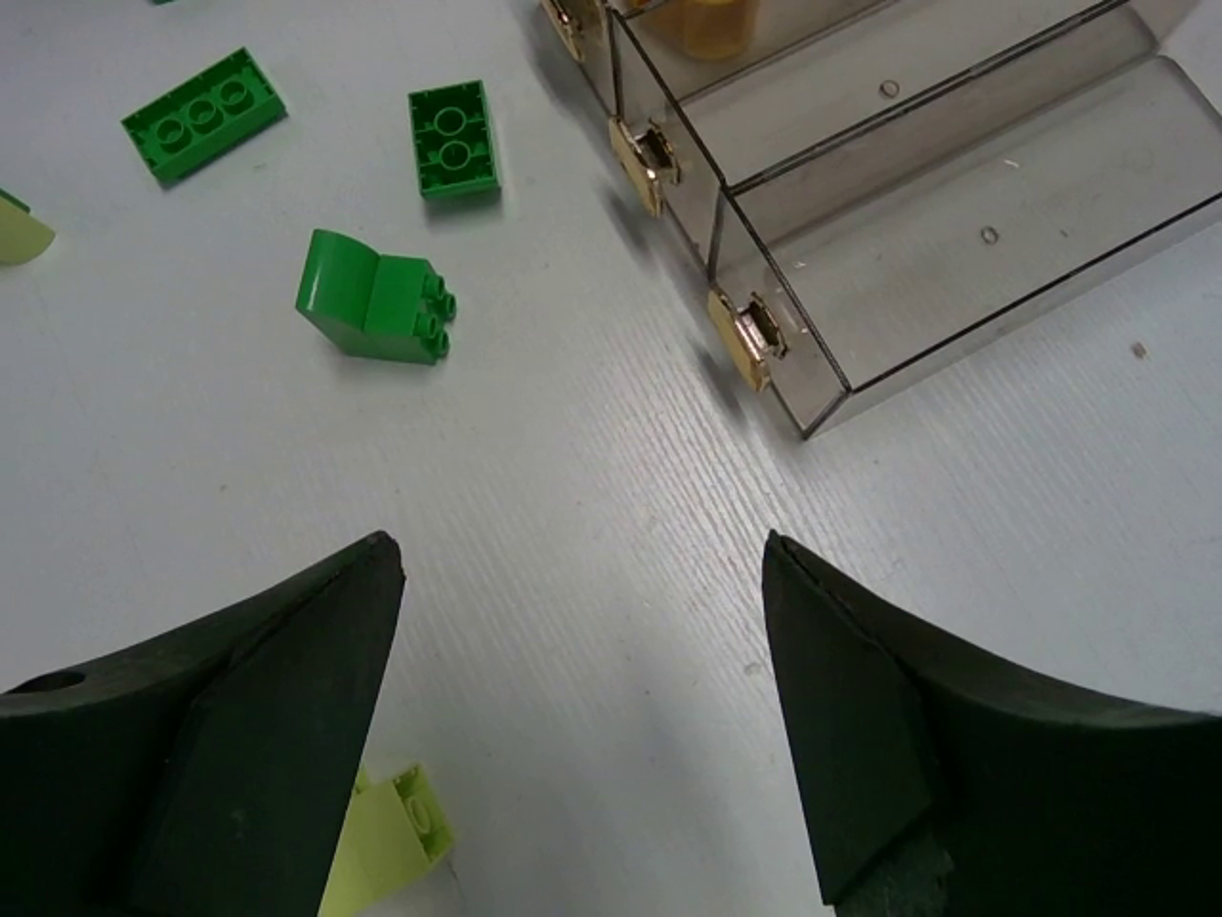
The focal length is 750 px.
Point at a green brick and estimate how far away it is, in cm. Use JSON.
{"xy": [222, 106], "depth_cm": 33.1}
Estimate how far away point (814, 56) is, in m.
0.327
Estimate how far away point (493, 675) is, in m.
0.279
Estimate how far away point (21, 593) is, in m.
0.295
